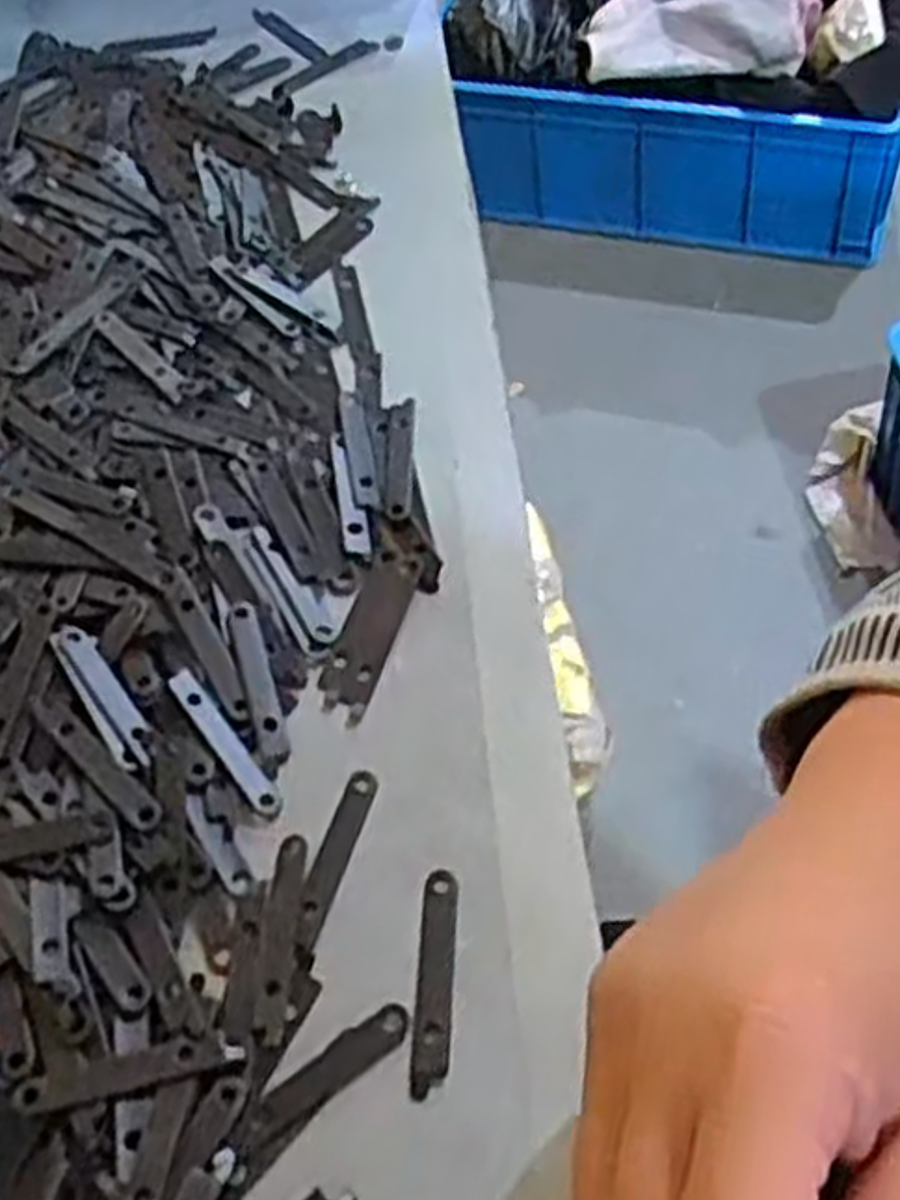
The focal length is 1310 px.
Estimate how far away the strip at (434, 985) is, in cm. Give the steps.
Opposite edges: (442, 869), (425, 1100)
True size ≈ 5.8 cm
Size in the image = sqrt((442 - 425)^2 + (1100 - 869)^2) = 232 px
Depth = focal length * true size / size in the image = 1310 * 5.8 / 232 = 32.8 cm
